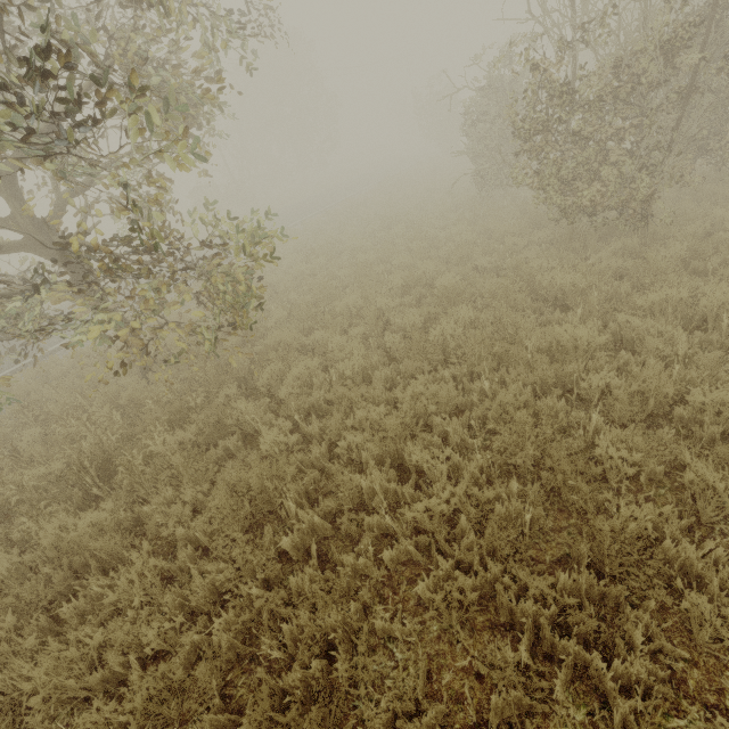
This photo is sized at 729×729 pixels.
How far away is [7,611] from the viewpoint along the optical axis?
145 inches

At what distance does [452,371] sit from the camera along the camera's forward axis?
546cm

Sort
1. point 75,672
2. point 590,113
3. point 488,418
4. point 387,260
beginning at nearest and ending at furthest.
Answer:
point 75,672, point 488,418, point 590,113, point 387,260

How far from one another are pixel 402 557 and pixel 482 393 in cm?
250

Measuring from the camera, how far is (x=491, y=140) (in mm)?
12367

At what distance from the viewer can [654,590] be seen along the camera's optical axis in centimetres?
282

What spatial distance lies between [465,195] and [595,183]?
804cm

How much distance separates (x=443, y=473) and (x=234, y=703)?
2601 mm

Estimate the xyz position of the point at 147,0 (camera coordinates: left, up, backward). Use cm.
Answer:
(277, 464, -465)

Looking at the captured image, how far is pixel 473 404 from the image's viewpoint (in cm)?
502

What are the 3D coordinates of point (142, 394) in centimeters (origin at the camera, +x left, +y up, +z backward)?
(395, -54, -650)

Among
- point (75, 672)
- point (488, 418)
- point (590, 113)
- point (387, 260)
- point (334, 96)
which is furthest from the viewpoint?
point (334, 96)

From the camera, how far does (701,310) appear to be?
5.12 metres

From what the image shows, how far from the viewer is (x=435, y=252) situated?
405 inches

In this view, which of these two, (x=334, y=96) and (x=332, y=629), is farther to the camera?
(x=334, y=96)

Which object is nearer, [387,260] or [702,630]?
[702,630]

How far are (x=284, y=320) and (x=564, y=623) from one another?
7.32m

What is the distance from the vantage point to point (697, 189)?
8812 mm

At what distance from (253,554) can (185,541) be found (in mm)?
1110

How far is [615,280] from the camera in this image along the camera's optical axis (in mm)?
6543

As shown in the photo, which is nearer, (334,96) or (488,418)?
(488,418)

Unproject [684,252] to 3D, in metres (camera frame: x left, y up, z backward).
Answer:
(-5.38, 1.89, -6.13)

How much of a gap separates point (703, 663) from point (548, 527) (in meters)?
1.20
